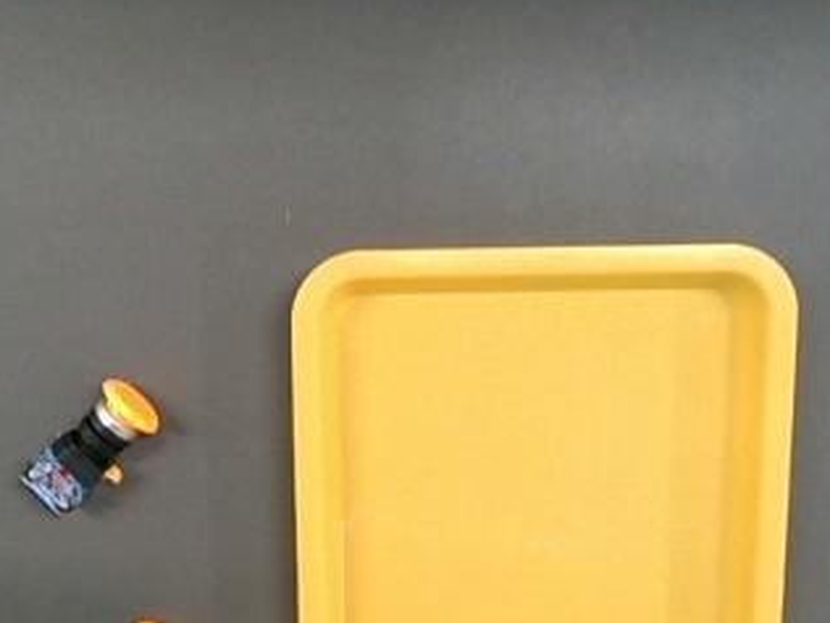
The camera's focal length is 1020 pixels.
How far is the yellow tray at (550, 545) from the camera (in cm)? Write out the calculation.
True span ≈ 26.6 cm
Edges: (295, 541), (786, 541)
Span in the image = 786 − 295 = 491 px
Depth = focal length × true span ÷ span in the image = 1020 × 26.6 ÷ 491 = 55.3 cm
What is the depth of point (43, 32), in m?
0.555
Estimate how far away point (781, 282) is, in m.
0.526
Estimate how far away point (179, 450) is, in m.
0.588
